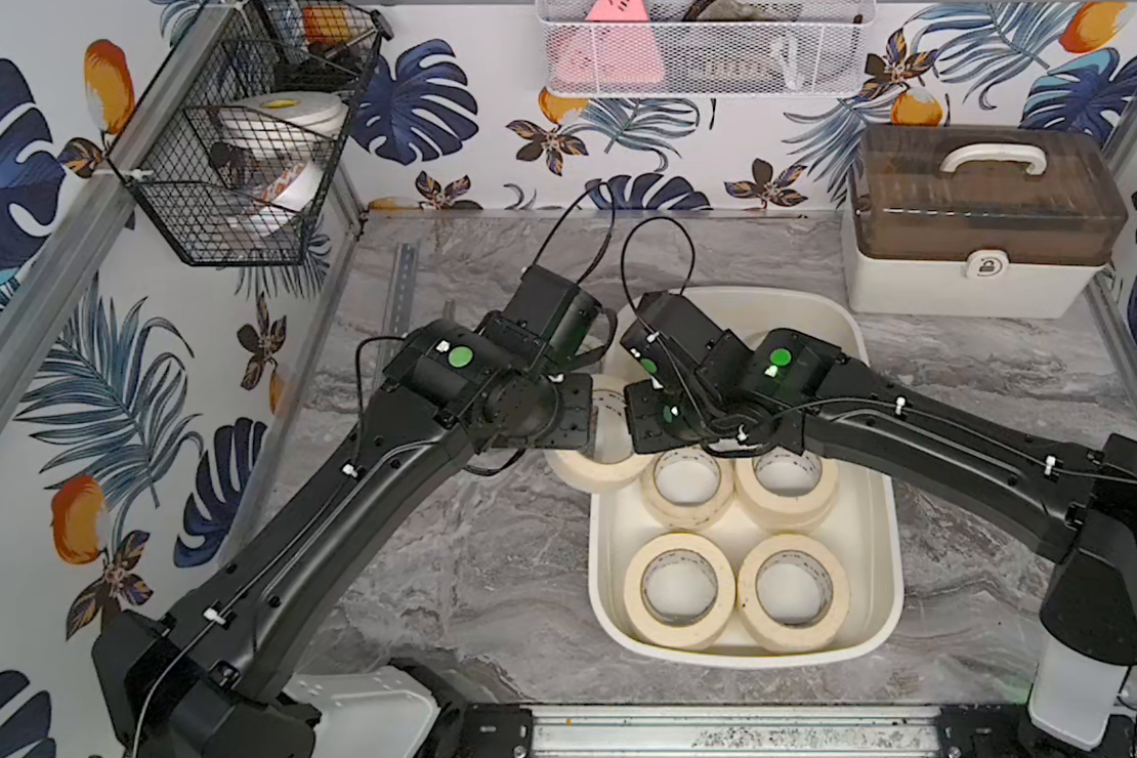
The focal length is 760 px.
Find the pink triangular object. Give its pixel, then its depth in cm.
(617, 46), 88.6 cm
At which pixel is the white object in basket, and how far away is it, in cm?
(268, 142), 82.2 cm
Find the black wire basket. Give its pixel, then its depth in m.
(228, 156), 0.958 m
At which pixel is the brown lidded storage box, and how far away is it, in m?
(991, 223), 0.984 m
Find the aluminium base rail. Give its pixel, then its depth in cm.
(843, 755), 76.9 cm
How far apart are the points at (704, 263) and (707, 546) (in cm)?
47.1
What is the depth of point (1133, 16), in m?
1.001
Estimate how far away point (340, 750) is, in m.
0.541
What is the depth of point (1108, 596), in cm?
44.4
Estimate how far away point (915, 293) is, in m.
1.061
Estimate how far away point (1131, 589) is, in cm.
43.9
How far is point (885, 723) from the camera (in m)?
0.789
